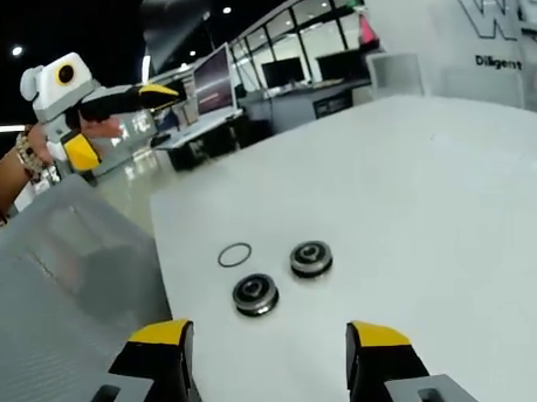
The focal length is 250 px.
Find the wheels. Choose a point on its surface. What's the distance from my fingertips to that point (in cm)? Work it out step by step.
Where the fingertips would meet: at (276, 316), depth ≈ 12.5 cm
Wheels: at (256, 293), depth ≈ 21.0 cm
Forward = object depth − fingertip depth = 21.0 − 12.5 = 8.5 cm
Right of the fingertips ≈ -1.5 cm
Down from the fingertips ≈ 1.9 cm
Distance = √(forward² + right² + down²) = √(8.5² + (-1.5)² + 1.9²) = 8.8 cm
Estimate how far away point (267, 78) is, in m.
2.696
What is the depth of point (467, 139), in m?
0.408
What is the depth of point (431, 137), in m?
0.465
